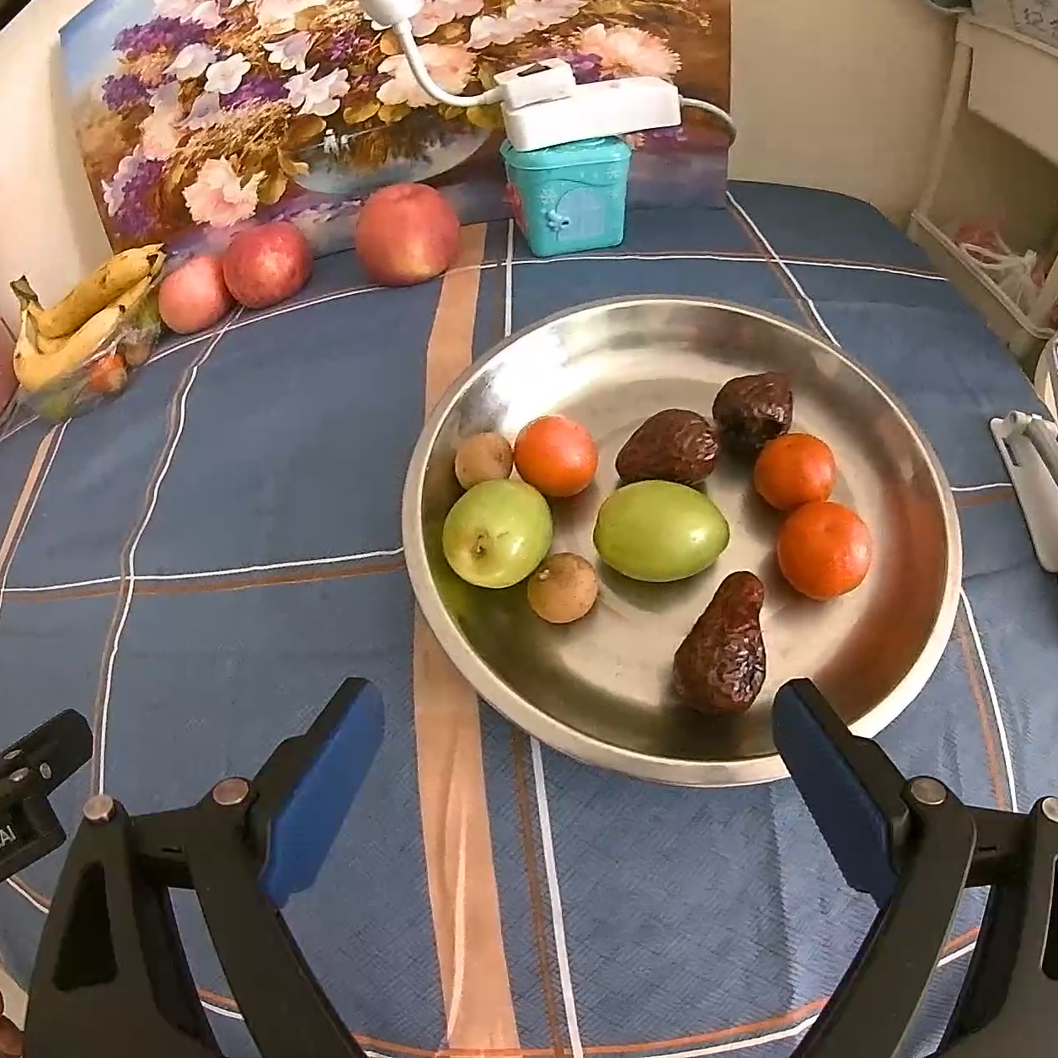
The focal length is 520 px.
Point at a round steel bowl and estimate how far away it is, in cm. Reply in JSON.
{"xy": [588, 686], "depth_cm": 18.5}
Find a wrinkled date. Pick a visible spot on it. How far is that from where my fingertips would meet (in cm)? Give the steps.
Where the fingertips would meet: pixel (579, 683), depth ≈ 12.9 cm
Wrinkled date: pixel (672, 447), depth ≈ 20.7 cm
Ahead = object depth - fingertip depth = 20.7 - 12.9 = 7.8 cm
Right of the fingertips ≈ 3.9 cm
Down from the fingertips ≈ -7.5 cm
Straight-line distance = sqrt(ahead^2 + right^2 + down^2) = sqrt(7.8^2 + 3.9^2 + (-7.5)^2) = 11.5 cm
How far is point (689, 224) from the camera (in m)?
0.36
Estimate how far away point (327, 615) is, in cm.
20.7
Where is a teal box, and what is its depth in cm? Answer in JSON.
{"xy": [565, 193], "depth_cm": 29.1}
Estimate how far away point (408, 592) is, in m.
0.21
